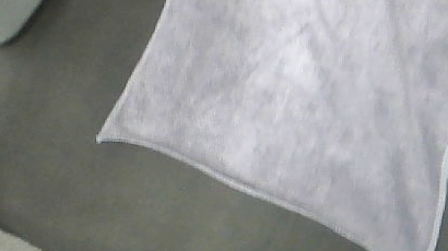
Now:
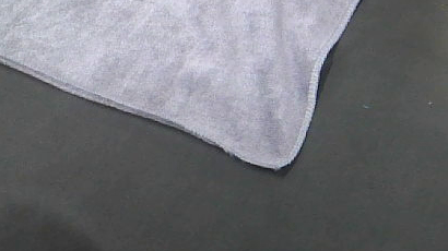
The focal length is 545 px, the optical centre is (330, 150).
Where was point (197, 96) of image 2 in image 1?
[340, 186]
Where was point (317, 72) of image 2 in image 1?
[447, 161]
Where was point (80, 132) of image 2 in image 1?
[251, 224]
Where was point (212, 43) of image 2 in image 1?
[346, 125]
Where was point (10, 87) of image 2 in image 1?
[189, 179]
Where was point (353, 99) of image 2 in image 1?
out of view
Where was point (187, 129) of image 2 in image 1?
[336, 224]
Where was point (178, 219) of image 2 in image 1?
out of view
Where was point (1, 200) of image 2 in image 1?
out of view
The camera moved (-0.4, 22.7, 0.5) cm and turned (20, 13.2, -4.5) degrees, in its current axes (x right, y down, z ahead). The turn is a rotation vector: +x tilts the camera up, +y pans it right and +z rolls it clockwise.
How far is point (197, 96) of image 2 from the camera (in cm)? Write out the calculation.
Match in image 1: (340, 186)
Lens distortion: small
Corrected for the turn = (340, 186) rotated by (-20, -13.2, 4.5) degrees = (195, 390)
Disparity in y = 390 - 96 = 294 px
Pixels from centre = 390 - 150 = 240 px
Depth = (focal length * move down - pixels from centre * move ahead) / disparity = (545 * 22.7 - 240 * 0.5) / 294 = (12371.5 - 120) / 294 = 12251.5 / 294 = 41.7 cm
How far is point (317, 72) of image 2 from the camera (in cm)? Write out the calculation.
Match in image 1: (447, 161)
Lens distortion: small
Corrected for the turn = (447, 161) rotated by (-20, -13.2, 4.5) degrees = (313, 364)
Disparity in y = 364 - 72 = 292 px
Pixels from centre = 364 - 150 = 214 px
Depth = (focal length * move down - pixels from centre * move ahead) / disparity = (545 * 22.7 - 214 * 0.5) / 292 = (12371.5 - 107) / 292 = 12264.5 / 292 = 42.0 cm
